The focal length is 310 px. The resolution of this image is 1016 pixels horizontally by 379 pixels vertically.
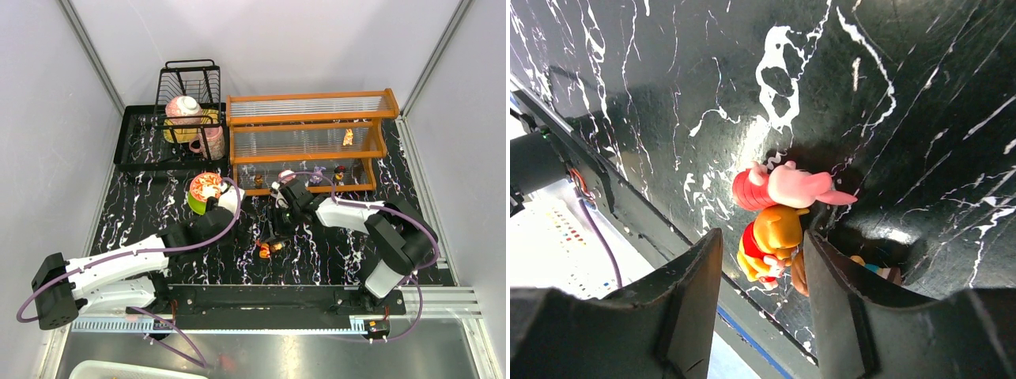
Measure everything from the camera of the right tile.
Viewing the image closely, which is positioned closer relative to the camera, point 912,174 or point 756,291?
point 912,174

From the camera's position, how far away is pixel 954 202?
0.352 feet

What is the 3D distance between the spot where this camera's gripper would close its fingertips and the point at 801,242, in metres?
0.021

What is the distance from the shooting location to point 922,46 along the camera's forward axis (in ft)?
0.297

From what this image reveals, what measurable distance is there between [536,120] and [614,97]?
22.4 centimetres

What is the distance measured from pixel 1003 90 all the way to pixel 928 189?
3.9 cm

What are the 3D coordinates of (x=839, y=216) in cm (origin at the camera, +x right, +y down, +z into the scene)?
(3.4, 1.1, 14.6)

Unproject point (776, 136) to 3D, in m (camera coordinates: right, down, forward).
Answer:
(0.005, -0.027, 0.146)

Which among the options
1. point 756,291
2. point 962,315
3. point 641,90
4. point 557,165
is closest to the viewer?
point 962,315

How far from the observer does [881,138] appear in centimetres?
11.3

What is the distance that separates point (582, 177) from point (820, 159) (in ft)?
1.094

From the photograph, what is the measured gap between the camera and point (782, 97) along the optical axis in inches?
5.22

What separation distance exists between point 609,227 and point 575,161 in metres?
0.115

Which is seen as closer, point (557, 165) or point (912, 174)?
point (912, 174)

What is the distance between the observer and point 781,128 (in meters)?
0.142

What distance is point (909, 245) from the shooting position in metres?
0.128

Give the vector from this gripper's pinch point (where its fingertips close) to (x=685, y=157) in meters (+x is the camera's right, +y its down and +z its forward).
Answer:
(-0.052, -0.044, 0.060)

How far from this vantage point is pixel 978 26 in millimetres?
80

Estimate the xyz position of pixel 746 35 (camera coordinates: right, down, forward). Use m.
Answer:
(-0.008, -0.066, 0.129)

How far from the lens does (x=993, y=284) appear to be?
112mm

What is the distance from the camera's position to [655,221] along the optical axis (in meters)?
0.306

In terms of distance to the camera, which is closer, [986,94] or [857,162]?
[986,94]

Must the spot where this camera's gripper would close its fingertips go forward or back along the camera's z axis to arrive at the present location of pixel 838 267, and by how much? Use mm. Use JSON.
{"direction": "back", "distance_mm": 56}

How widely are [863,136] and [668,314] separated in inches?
3.57

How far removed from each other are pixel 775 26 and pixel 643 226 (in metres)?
0.273

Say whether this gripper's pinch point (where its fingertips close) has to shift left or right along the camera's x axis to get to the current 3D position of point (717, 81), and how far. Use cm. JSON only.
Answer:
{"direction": "left", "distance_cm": 2.3}

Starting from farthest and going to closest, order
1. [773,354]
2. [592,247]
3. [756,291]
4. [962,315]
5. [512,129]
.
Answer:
[592,247]
[512,129]
[773,354]
[756,291]
[962,315]
